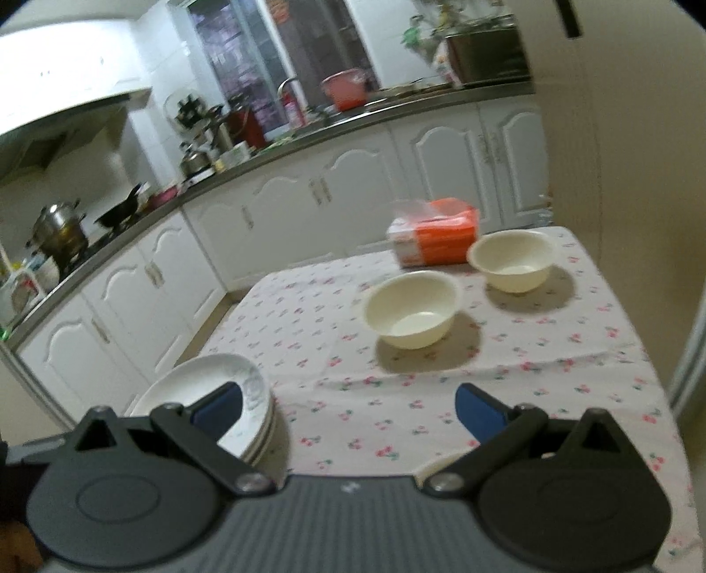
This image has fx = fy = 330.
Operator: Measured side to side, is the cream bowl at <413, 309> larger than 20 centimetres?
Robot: No.
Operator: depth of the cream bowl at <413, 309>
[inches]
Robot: 14.0 inches.
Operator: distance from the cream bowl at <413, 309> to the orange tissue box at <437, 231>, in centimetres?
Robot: 10.9 centimetres.
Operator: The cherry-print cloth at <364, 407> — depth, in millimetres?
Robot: 273 millimetres.
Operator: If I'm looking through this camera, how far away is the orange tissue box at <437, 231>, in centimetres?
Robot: 39.1 centimetres.
